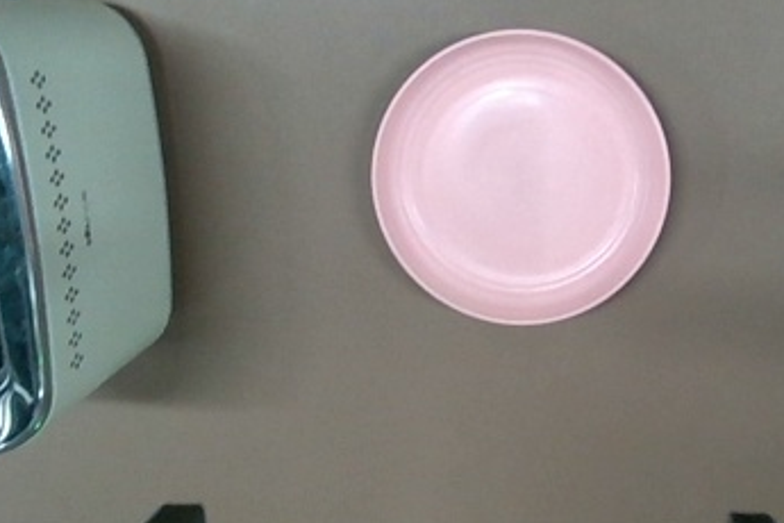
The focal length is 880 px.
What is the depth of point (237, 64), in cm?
60.1
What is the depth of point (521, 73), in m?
0.59
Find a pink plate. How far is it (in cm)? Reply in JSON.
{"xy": [521, 176], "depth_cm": 60.7}
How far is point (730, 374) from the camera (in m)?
0.63
